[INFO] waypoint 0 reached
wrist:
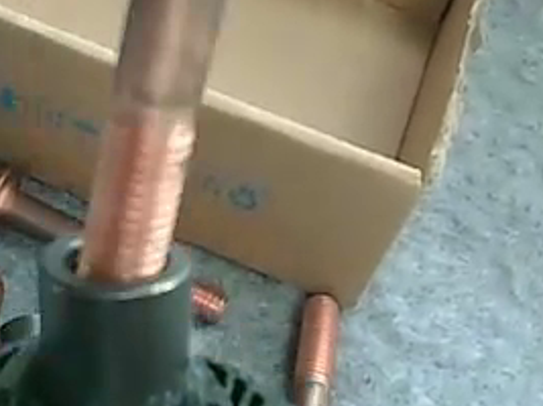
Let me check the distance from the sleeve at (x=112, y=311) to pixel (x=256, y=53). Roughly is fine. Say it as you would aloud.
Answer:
two hundred thirty-one millimetres
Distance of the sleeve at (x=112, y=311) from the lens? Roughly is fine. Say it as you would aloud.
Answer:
ninety-eight millimetres
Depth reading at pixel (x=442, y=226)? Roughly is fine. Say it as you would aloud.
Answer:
two hundred eighty-seven millimetres
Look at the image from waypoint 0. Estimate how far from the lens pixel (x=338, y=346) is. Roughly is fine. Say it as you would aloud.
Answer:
two hundred forty-seven millimetres
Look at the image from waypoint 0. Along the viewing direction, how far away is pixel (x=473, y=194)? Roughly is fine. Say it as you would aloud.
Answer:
three hundred millimetres
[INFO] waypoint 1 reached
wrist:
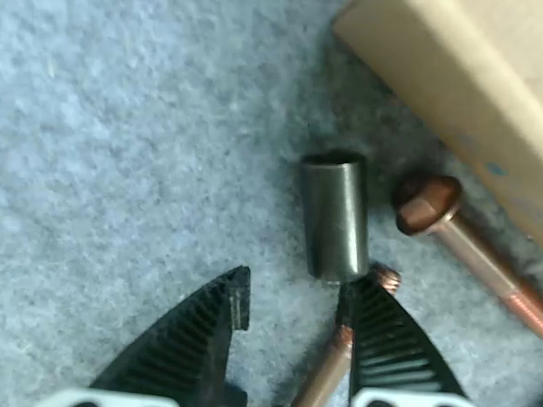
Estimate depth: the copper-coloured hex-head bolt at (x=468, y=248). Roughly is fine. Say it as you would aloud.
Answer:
one hundred thirteen millimetres
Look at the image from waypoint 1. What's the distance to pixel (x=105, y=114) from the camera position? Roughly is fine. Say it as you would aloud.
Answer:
one hundred thirteen millimetres
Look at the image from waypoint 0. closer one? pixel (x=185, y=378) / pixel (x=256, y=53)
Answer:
pixel (x=185, y=378)
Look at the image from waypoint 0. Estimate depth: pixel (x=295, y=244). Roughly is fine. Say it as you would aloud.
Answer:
two hundred forty-one millimetres
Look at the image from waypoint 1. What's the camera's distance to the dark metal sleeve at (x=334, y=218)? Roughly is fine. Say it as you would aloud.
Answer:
one hundred five millimetres
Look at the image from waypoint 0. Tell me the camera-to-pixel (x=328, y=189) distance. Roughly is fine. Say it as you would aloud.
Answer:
two hundred twenty-four millimetres
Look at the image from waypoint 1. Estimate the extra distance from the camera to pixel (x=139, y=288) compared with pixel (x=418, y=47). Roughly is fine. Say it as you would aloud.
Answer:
sixty-seven millimetres
